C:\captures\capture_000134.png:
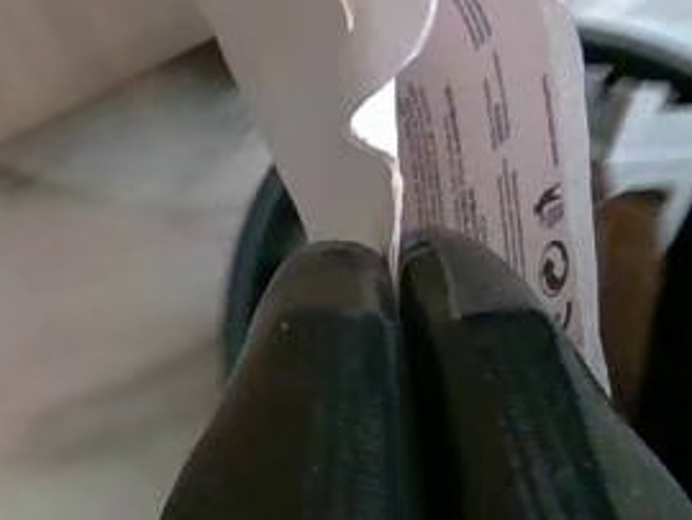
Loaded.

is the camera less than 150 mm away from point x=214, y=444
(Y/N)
Y
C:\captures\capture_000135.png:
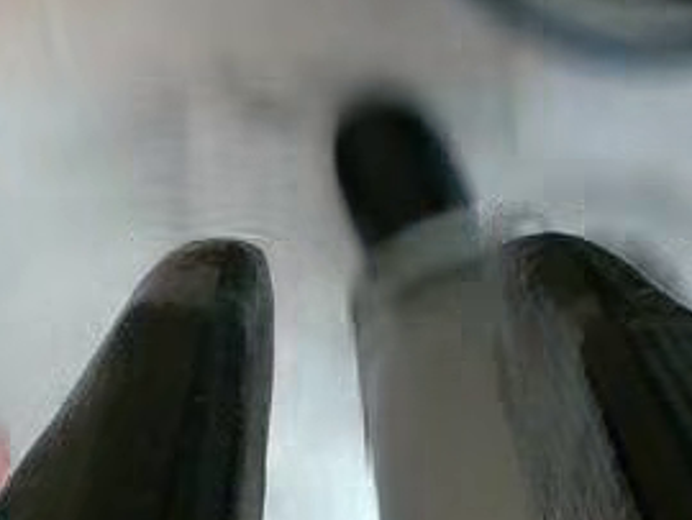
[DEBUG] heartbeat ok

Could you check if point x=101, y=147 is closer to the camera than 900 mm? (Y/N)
Y
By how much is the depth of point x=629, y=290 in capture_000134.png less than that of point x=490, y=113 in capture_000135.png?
117 mm
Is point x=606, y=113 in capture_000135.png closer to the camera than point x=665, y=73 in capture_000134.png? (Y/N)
N
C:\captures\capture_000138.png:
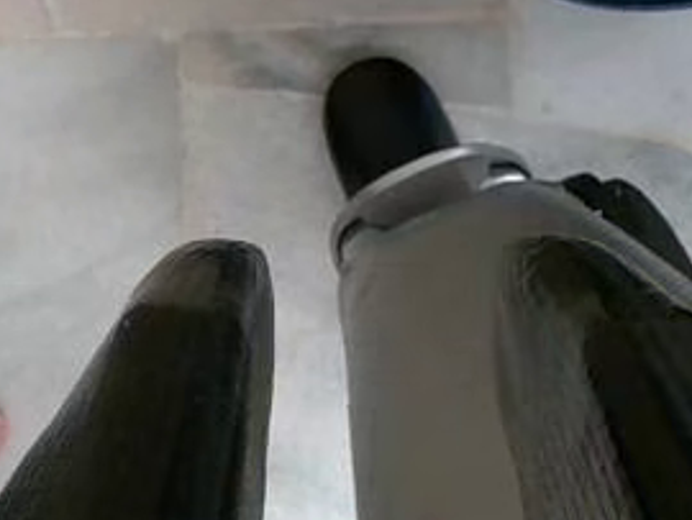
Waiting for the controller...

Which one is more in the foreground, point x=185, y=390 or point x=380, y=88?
point x=185, y=390
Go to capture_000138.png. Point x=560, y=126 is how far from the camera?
620 mm
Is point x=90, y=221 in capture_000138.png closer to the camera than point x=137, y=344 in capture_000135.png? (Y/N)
N
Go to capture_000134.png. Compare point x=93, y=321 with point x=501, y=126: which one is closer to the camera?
point x=501, y=126
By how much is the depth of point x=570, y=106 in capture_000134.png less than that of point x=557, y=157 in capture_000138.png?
493 mm
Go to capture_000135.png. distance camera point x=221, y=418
70 mm
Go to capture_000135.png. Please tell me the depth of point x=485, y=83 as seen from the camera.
614 mm
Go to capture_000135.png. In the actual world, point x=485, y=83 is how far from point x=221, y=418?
563 mm
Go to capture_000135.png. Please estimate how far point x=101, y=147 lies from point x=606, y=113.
304 mm
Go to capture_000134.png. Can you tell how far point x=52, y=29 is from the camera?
560 mm
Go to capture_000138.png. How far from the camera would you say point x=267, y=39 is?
619 mm
